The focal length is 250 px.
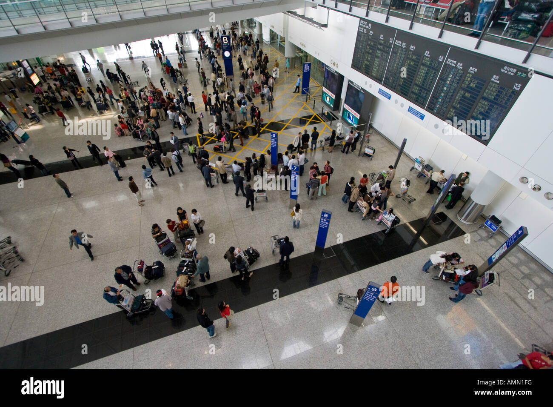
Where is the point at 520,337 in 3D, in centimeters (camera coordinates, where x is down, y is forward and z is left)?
(360, 668, -655)

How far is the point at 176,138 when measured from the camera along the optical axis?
11.8m

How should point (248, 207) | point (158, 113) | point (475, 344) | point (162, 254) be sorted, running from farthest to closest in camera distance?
1. point (158, 113)
2. point (248, 207)
3. point (162, 254)
4. point (475, 344)

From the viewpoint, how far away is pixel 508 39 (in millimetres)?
6543

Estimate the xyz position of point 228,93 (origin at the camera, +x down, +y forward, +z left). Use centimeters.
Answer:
(-675, 1530, 295)

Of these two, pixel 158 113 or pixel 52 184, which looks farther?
pixel 158 113

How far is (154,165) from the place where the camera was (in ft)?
40.9

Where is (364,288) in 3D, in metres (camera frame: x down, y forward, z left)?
(2.63, 7.75, -2.75)

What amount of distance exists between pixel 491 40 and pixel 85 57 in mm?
33423

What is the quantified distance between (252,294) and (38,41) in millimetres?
12689

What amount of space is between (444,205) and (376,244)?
13.0 ft

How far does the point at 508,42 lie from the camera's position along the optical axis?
6.55m

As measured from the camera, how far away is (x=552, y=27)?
5.75 metres

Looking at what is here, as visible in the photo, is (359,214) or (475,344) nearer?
(475,344)

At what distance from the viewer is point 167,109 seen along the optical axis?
51.8 feet

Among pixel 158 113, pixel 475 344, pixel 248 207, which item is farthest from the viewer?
pixel 158 113

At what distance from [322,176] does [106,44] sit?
1118 cm

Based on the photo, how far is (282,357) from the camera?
6.35 metres

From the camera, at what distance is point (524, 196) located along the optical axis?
838 cm

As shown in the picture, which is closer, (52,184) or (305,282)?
(305,282)

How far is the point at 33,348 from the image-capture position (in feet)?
21.6

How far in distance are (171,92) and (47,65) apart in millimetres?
13014

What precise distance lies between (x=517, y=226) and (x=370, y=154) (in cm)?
628
